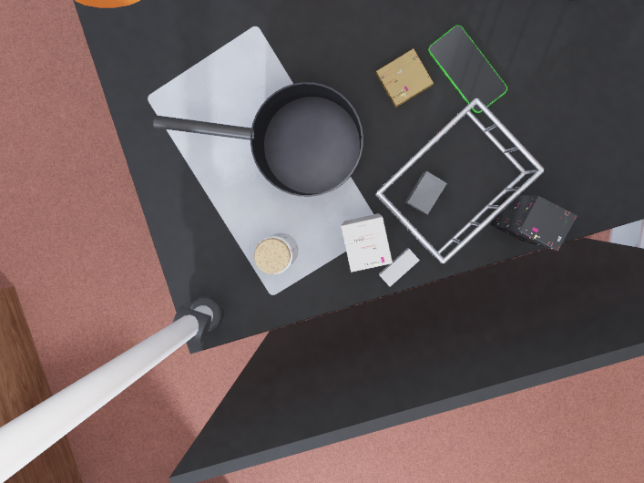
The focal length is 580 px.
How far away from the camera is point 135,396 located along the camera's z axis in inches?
80.13

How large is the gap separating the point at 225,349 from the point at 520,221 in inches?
52.05

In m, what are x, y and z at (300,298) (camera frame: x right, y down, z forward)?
(-0.043, 0.114, 1.155)

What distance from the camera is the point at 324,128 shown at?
3.678 feet

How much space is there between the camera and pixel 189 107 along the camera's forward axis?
1.14m

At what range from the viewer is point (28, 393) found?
6.342 ft

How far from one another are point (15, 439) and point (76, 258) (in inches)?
64.36

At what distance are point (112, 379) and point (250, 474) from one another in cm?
150.4

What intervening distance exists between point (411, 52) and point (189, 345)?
28.47 inches

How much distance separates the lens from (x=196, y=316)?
1040 millimetres

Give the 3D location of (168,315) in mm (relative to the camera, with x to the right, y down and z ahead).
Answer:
(-529, 257, 2005)

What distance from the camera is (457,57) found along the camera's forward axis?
1090mm

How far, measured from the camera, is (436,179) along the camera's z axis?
1055 mm

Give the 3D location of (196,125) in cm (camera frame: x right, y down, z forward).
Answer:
(-21.9, -20.3, 100.9)

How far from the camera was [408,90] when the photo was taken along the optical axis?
1085 millimetres

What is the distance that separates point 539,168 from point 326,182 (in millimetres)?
395

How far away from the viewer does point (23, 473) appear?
1796 mm

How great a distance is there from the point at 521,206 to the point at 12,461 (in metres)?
0.80
